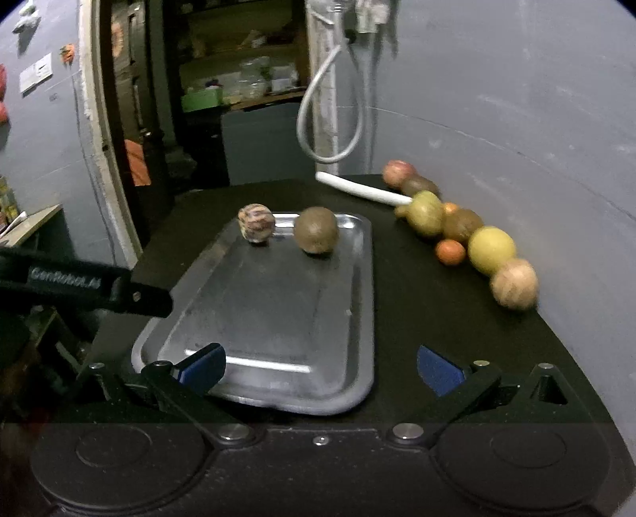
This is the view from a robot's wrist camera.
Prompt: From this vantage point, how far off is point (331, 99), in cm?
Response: 74.6 cm

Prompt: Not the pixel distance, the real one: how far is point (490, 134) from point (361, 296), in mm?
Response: 262 mm

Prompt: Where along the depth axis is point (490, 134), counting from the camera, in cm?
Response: 29.9 cm

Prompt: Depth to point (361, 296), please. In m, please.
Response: 0.275 m

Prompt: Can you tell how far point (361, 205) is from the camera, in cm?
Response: 48.4 cm

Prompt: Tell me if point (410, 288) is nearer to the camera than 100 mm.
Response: No

